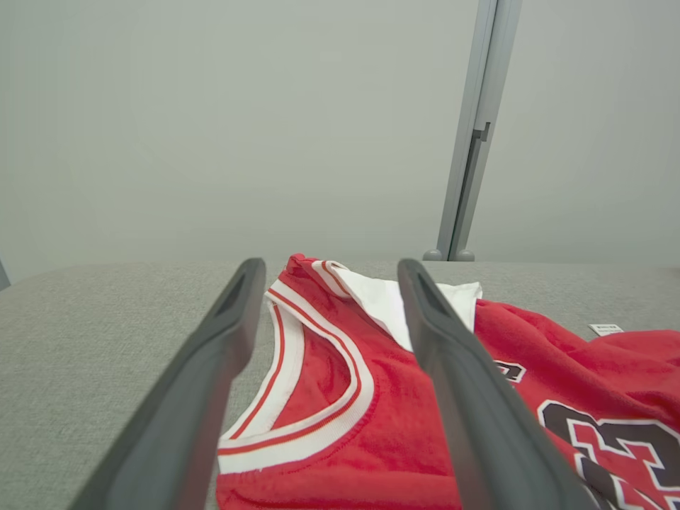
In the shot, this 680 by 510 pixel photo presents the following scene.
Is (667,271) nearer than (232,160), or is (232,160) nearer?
(667,271)

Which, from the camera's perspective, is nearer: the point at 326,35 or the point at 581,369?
the point at 581,369

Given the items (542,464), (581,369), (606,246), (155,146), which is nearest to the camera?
(542,464)

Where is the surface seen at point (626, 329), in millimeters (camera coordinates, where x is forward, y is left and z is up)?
(304, -259, -67)

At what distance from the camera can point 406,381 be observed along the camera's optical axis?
0.729 ft

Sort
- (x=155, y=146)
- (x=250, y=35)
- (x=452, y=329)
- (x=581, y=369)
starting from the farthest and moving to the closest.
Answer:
(x=155, y=146)
(x=250, y=35)
(x=581, y=369)
(x=452, y=329)

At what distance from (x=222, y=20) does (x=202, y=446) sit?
2.098 ft

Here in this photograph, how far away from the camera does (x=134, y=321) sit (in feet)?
1.01

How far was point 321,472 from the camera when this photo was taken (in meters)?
0.18

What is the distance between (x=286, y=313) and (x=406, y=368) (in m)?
0.12

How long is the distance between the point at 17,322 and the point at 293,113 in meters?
0.47

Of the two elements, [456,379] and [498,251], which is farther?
[498,251]

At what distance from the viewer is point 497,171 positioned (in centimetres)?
65.3

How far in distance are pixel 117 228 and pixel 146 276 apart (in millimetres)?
377

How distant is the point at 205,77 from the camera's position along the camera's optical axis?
56.7cm

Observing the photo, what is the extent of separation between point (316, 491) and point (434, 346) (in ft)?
0.47

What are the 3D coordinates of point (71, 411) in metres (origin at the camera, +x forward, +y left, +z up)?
(0.224, 0.175, -0.103)

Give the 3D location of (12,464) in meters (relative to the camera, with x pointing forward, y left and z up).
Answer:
(0.191, 0.187, -0.120)

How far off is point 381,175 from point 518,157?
0.26 metres

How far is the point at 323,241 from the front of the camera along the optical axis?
709mm

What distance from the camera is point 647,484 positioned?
0.546ft

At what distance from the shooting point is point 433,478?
17.4cm

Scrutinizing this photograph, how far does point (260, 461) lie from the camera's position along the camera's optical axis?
0.613 feet
